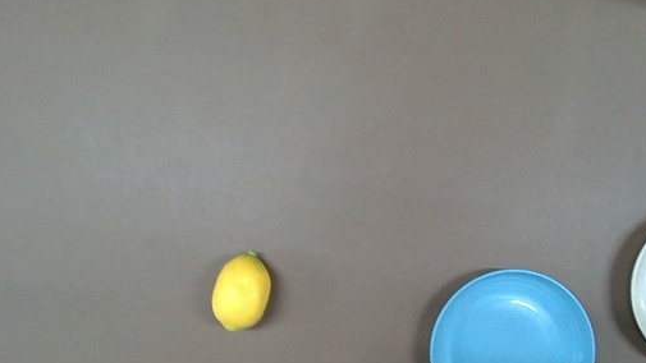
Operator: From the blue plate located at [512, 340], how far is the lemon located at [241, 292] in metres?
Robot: The straight-line distance between the blue plate located at [512, 340] and the lemon located at [241, 292] is 0.331 metres.
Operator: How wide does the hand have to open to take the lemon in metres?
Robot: The real width of the lemon is roughly 0.066 metres.
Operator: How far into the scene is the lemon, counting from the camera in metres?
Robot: The camera is separated from the lemon by 0.562 metres.
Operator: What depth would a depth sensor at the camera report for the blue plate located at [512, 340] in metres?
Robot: The estimated depth of the blue plate located at [512, 340] from the camera is 0.605 metres.
